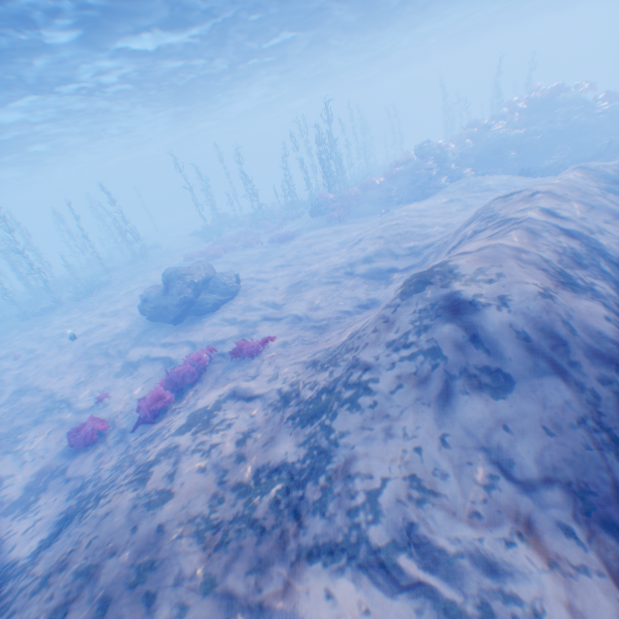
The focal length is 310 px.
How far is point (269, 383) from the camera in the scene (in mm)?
7133

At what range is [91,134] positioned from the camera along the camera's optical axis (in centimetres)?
3241

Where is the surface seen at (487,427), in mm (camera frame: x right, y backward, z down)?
(2236, -3879, 1473)

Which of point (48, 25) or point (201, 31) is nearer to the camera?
point (48, 25)

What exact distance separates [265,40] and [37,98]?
49.4ft

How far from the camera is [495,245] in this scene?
556 centimetres

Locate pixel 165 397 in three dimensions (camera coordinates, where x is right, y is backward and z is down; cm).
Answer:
(-437, -942, 266)

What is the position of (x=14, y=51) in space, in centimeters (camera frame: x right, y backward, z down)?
(-1295, -1356, -1130)

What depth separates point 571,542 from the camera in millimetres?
3275

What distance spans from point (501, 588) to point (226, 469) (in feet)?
12.7

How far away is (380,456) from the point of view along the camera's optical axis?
4023 mm

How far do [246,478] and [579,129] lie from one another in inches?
1175

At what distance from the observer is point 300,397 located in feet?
19.2

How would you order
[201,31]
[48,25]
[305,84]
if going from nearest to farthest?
[48,25] → [201,31] → [305,84]

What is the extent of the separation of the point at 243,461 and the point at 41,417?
1069 cm

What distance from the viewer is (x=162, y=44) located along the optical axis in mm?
17344

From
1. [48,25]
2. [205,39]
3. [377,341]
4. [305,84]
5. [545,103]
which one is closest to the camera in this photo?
[377,341]

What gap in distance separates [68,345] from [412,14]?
118ft

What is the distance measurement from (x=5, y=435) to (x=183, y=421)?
8.75m

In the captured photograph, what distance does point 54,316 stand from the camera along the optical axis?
75.2ft

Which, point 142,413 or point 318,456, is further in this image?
point 142,413

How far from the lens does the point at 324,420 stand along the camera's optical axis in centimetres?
483

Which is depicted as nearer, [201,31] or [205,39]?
[201,31]
